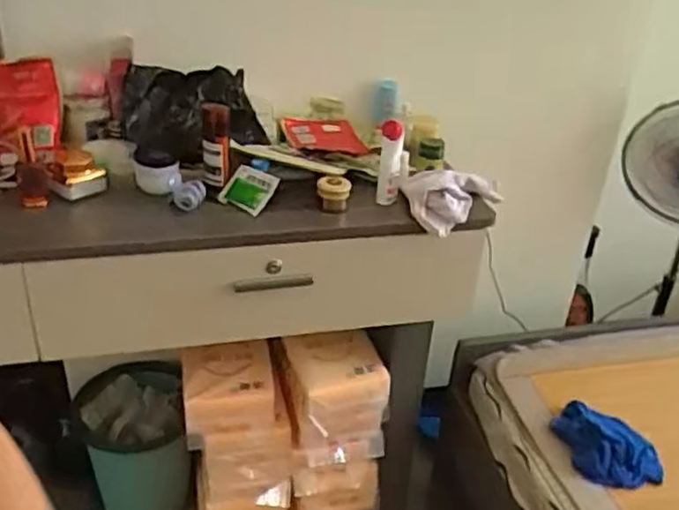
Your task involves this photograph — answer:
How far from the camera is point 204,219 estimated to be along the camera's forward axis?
39.57 inches

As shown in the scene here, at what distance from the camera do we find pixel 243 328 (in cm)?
106.2

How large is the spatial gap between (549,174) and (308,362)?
0.67m

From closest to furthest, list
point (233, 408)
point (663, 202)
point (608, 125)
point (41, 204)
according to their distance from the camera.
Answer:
1. point (41, 204)
2. point (233, 408)
3. point (608, 125)
4. point (663, 202)

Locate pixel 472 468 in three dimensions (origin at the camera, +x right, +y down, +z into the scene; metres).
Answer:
(0.342, 0.550, 1.791)

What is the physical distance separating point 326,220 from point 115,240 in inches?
12.04

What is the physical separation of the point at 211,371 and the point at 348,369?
254 mm

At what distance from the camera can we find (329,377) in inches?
48.75

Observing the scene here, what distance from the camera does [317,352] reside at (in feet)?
4.14

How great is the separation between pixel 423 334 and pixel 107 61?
2.270 ft

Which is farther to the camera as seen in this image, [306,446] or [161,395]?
[161,395]

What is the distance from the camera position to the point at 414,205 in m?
1.07

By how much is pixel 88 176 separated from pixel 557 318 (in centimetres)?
128.8

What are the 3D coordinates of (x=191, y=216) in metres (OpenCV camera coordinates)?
(-0.215, -0.056, 1.012)

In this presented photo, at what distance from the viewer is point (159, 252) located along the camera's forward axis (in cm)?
98.1

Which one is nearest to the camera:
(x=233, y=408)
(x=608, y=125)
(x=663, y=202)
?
(x=233, y=408)

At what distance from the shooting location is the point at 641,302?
1823 mm

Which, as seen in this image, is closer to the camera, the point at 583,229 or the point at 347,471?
the point at 347,471

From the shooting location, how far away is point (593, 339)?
145.8 centimetres

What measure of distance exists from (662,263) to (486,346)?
0.67m

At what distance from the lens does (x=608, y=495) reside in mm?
1128

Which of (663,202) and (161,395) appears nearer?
(161,395)

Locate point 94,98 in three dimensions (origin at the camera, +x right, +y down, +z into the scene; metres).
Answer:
(-0.392, -0.251, 1.115)
